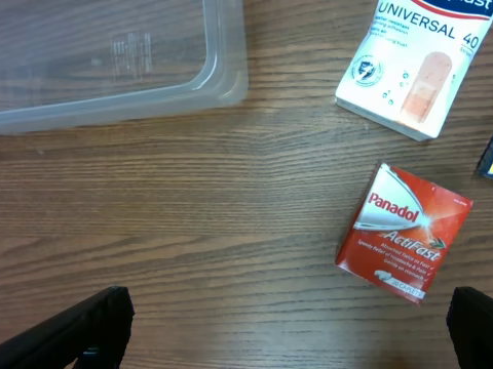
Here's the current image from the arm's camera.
- If the image were mirrored left to right before planning, on which side, right or left, would the packet seen at [402, 81] appear? Answer in JSON.
- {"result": "left"}
- After a quarter turn to the left, which edge would the container seen at [75, 62] be closer to, the bottom or top? Answer in JSON.
- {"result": "bottom"}
